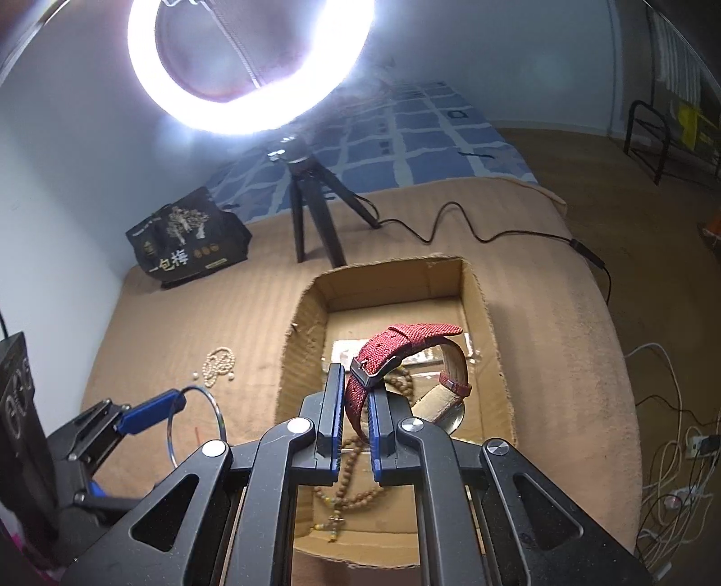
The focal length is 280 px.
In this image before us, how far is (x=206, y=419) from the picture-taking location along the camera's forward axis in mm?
292

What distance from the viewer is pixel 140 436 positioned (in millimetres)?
298

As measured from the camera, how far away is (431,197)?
0.413 meters

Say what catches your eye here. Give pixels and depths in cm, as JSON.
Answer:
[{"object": "cardboard box", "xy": [475, 290], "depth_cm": 23.6}, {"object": "red watch", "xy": [406, 347], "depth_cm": 10.4}]

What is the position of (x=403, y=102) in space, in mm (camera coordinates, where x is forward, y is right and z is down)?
(833, 181, -732)

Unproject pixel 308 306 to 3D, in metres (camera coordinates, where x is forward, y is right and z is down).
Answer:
(0.286, -0.049, 0.008)

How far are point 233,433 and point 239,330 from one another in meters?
0.147

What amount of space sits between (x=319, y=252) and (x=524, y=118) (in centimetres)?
155.3

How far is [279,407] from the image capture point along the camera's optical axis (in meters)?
0.212

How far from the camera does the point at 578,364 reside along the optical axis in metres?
0.208

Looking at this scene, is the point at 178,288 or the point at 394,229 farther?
the point at 178,288

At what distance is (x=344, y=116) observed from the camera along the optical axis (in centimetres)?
84.9

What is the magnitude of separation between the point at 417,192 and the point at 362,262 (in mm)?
167

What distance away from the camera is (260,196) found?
0.618m

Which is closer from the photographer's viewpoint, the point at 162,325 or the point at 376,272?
the point at 376,272

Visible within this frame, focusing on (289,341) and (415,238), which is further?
(415,238)

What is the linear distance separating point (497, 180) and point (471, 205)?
97mm

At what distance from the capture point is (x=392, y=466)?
2.59 inches
